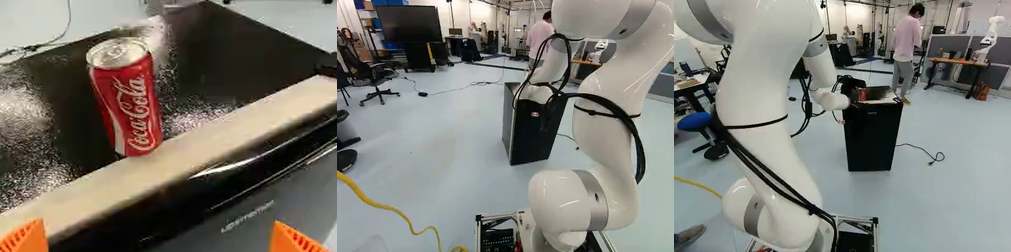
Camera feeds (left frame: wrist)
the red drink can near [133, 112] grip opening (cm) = 5
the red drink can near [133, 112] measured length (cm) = 11
